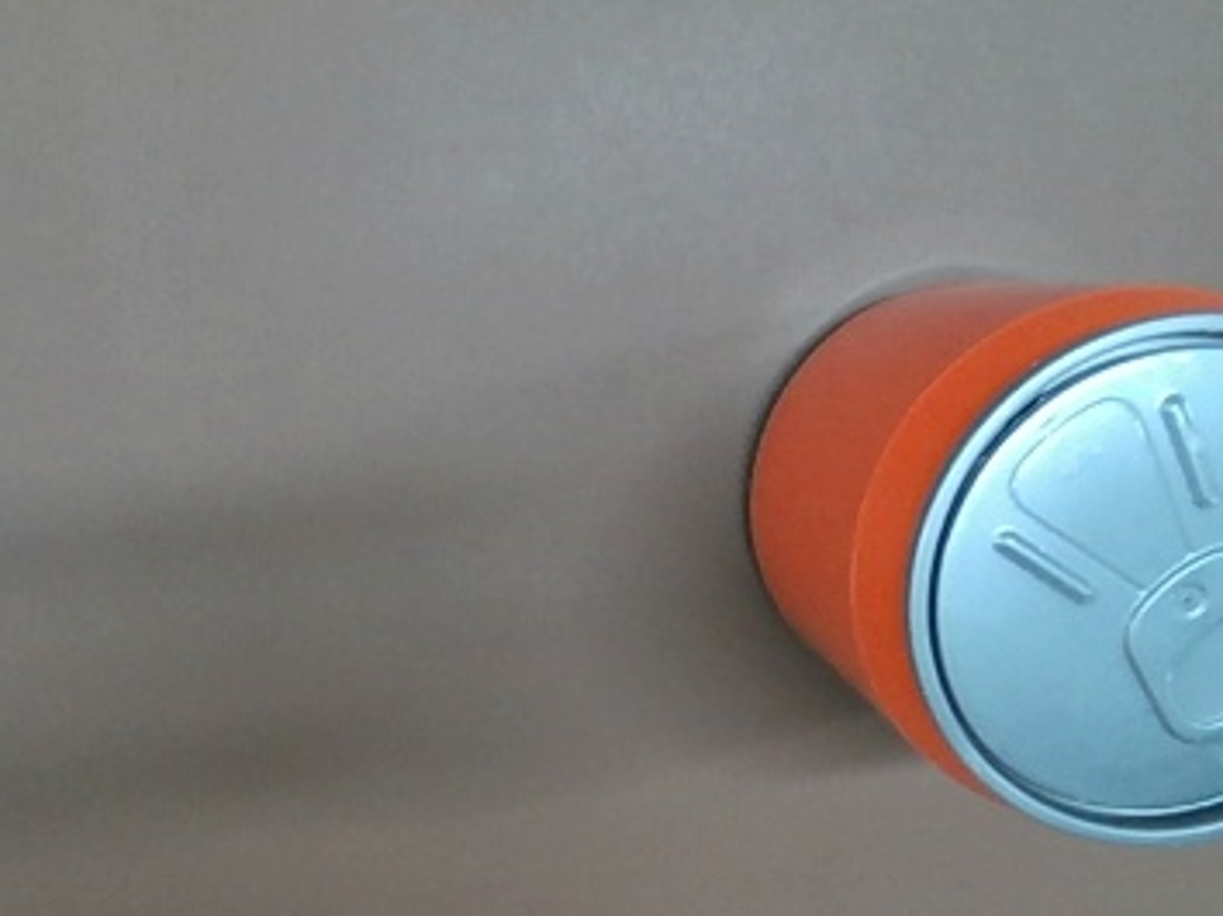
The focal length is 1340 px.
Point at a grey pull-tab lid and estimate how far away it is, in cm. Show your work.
Position in the image: (1183, 565)
Endpoints: (1183, 319), (1183, 838)
Span in the image = 838 - 319 = 519 px
Physical span: about 16.1 cm
Depth = focal length * physical span / span in the image = 1340 * 16.1 / 519 = 41.6 cm
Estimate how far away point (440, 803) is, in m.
0.637
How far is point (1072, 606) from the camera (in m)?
0.404
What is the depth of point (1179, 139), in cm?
56.0
